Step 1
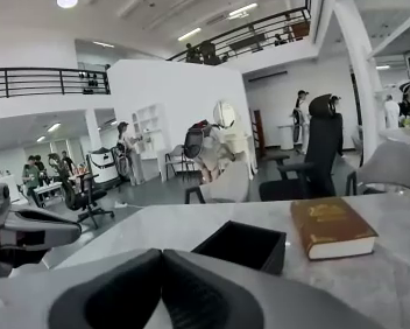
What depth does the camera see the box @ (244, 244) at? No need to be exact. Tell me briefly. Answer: About 0.4 metres.
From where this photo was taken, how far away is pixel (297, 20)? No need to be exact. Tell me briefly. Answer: Roughly 3.9 metres from the viewpoint.
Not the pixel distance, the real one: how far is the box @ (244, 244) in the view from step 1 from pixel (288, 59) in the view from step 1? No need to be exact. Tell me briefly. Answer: Around 5.0 metres.
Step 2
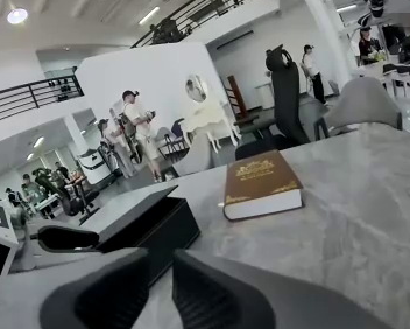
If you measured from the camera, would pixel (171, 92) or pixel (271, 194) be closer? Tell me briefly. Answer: Pixel (271, 194), I think.
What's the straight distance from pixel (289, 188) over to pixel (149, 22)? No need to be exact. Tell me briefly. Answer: Around 9.3 metres, point to point.
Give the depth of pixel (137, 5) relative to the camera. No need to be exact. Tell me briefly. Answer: Depth: 5.5 metres.
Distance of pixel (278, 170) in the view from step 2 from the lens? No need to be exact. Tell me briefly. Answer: 0.4 metres.
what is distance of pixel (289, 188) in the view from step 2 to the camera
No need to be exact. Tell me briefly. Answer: Roughly 0.3 metres from the viewpoint.
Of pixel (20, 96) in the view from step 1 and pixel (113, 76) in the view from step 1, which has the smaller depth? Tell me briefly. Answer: Pixel (20, 96) in the view from step 1 is closest.
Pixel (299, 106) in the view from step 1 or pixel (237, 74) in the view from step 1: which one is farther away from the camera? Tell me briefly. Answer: I think pixel (299, 106) in the view from step 1.
